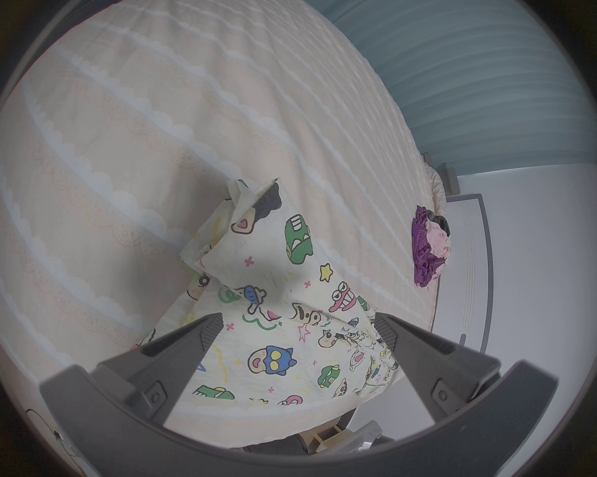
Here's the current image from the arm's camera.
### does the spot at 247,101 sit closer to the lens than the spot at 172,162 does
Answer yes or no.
no

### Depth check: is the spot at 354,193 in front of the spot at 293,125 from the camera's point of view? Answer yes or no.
no

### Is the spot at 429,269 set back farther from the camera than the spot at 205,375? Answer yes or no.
yes

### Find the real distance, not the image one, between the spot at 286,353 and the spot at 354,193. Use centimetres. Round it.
Around 26 centimetres.

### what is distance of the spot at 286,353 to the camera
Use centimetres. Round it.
Looks like 16 centimetres.

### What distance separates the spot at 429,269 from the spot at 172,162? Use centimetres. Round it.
Looks like 76 centimetres.

